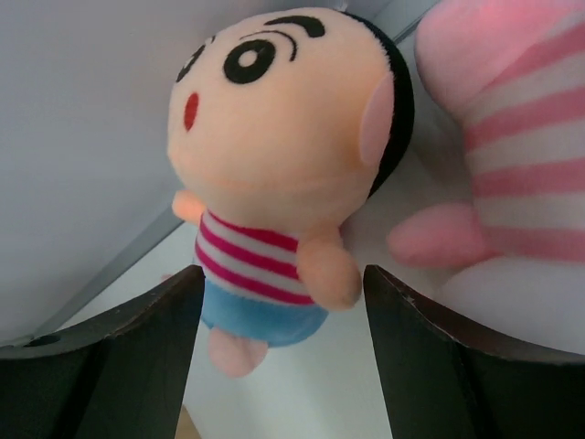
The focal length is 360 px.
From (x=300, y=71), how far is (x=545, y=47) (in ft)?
0.22

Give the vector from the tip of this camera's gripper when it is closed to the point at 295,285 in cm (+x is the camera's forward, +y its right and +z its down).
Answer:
(0.0, 0.5, 0.6)

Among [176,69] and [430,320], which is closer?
[430,320]

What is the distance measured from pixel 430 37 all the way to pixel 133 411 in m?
0.13

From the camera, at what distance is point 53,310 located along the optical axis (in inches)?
18.80

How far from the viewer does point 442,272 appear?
16.9 cm

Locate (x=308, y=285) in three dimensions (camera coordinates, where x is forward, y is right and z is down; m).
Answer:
(0.142, 0.006, 0.025)

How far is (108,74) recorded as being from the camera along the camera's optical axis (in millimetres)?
173

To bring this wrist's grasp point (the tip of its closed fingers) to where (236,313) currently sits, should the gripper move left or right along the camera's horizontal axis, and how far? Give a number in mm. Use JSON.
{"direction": "left", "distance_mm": 21}

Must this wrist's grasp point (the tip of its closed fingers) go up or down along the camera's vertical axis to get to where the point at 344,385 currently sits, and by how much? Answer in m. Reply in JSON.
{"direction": "down", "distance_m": 0.074}

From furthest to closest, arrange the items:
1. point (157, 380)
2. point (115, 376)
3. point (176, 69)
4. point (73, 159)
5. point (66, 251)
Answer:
point (66, 251)
point (73, 159)
point (176, 69)
point (157, 380)
point (115, 376)

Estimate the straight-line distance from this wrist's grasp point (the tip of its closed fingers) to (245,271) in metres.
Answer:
0.02

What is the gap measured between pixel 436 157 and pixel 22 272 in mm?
381

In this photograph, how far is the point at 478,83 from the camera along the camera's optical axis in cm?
10.5

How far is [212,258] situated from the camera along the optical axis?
0.16 metres

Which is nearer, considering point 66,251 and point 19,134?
point 19,134

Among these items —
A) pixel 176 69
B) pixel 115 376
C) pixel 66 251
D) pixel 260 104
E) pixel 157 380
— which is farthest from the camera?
pixel 66 251

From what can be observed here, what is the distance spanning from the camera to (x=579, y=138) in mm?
86

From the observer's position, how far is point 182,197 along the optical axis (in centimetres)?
20.4

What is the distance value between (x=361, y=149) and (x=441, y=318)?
0.06 meters

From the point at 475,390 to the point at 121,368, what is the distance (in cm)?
6.9

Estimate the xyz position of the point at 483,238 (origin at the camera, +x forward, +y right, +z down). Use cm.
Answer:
(11.6, 6.2, 0.5)

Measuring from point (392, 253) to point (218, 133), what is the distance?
0.266ft

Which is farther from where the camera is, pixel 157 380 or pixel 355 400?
pixel 355 400

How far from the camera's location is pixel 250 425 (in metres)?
0.26

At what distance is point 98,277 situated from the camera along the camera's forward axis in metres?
0.41

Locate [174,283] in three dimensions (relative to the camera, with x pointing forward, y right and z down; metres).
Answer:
(0.117, -0.039, 0.020)
